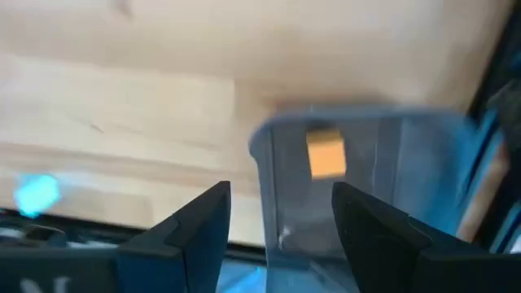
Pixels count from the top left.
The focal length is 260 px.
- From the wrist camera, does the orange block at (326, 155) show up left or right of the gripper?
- Right
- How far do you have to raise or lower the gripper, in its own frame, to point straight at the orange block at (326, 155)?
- 0.032 m down
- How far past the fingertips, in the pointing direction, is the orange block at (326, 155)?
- 0.117 m
